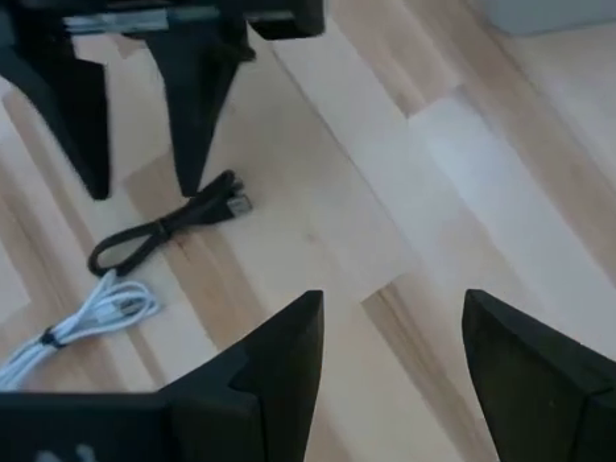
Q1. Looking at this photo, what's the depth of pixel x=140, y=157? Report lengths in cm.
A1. It's about 30.2 centimeters away.

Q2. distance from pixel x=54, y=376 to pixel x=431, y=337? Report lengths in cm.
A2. I'd say 24.5 centimeters.

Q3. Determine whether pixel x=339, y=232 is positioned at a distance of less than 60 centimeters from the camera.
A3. Yes.

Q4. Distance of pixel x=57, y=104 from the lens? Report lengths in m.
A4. Depth: 0.206 meters.

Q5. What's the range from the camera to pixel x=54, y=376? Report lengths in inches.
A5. It's about 11.6 inches away.

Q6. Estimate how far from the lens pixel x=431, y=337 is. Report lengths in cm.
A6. Somewhere near 25.2 centimeters.

